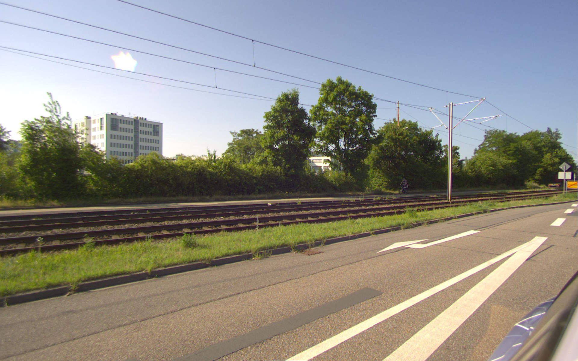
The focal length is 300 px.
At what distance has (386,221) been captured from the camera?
10158mm

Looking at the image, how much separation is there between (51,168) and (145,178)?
16.1 ft

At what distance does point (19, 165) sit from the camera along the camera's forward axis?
52.8ft

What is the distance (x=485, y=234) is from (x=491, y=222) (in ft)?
9.30

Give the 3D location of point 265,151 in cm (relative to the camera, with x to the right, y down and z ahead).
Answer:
(-186, -232, 2785)

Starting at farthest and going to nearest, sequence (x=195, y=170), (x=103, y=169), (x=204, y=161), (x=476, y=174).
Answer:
(x=476, y=174) > (x=204, y=161) > (x=195, y=170) > (x=103, y=169)

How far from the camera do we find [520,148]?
60197 mm

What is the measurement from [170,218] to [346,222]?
21.9 ft

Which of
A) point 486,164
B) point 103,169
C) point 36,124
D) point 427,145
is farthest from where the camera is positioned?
point 486,164

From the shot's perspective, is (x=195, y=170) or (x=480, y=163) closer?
(x=195, y=170)

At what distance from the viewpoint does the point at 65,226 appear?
963cm

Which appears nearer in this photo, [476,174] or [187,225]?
[187,225]

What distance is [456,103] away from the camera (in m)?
22.7

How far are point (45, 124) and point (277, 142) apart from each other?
15.3 m

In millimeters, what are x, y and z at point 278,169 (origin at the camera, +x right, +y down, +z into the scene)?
(-626, -680, 26432)

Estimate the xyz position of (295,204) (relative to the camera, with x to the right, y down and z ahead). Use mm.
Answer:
(662, 1603, 18456)

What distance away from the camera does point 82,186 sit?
57.8 ft

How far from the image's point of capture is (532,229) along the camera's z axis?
361 inches

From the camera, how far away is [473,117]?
2170cm

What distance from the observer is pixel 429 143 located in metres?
40.4

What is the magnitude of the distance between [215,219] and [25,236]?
5.67 m

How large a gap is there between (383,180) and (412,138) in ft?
20.2

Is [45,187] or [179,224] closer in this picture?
[179,224]
